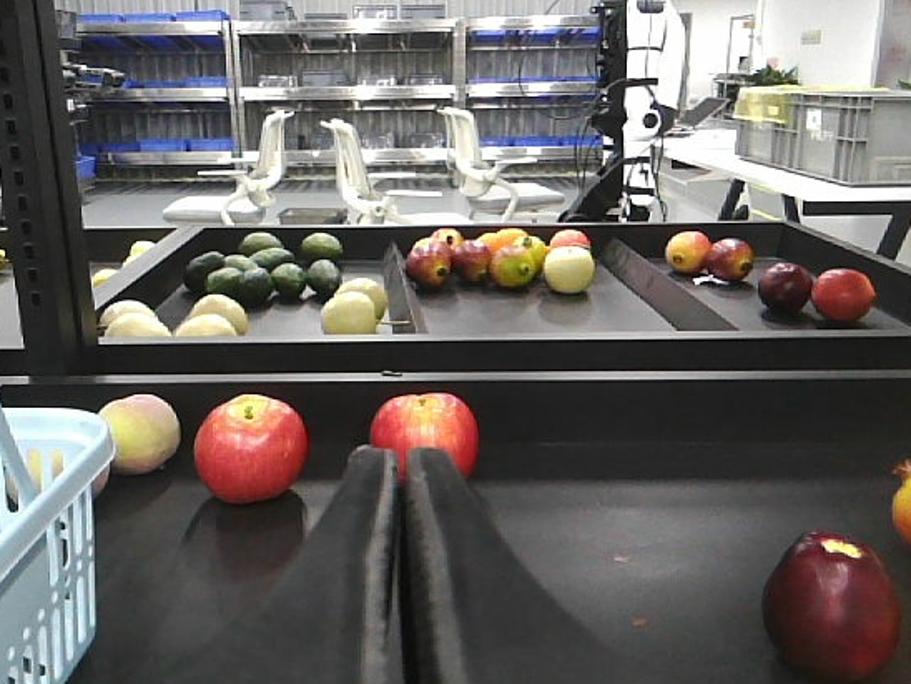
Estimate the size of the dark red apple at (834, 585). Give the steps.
Physical size ≈ 8.5 cm
Edge pixels: (822, 677), (842, 535)
Size in pixels = √((842 - 822)² + (677 - 535)²) = 143 px
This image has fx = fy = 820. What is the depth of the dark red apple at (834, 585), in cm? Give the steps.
Depth = focal length × physical size / size in pixels = 820 × 8.5 / 143 = 48.7 cm
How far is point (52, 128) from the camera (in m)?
0.84
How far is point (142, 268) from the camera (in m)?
1.30
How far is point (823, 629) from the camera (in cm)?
49.3
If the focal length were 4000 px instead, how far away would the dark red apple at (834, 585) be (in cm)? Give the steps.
Depth = focal length × physical size / size in pixels = 4000 × 8.5 / 143 = 237.8 cm
